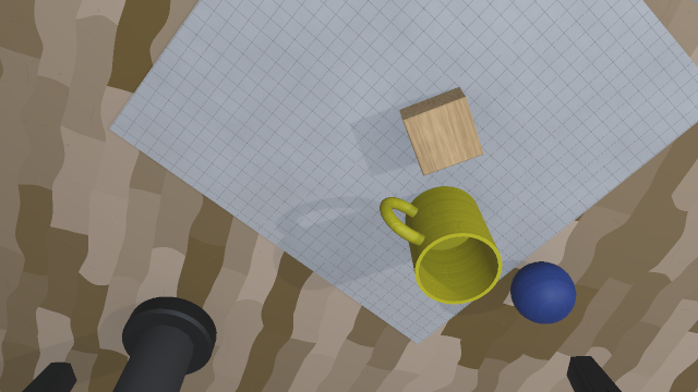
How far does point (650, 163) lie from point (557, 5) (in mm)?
168

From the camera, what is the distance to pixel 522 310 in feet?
1.53

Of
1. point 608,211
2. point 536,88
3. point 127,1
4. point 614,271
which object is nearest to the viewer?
point 127,1

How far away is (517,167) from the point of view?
0.45 m

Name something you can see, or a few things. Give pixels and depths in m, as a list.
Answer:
- block [442,131]: 0.403 m
- ball [543,292]: 0.450 m
- mug [452,258]: 0.469 m

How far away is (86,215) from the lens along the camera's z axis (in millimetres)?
471

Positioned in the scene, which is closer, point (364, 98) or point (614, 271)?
point (364, 98)

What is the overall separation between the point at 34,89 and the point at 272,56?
0.643ft

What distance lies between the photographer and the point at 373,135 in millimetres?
434

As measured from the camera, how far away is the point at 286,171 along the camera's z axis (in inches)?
17.70

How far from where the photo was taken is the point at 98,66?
0.41 meters

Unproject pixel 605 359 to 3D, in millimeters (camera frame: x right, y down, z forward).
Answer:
(277, 177, 557)

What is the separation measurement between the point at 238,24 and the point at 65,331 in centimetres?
37.2

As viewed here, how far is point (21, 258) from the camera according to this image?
19.43 inches

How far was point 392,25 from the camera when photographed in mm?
393

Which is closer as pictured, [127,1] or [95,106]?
[127,1]

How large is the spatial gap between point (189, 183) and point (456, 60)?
24.9 cm

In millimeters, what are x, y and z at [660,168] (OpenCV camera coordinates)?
(272, -24, 451)
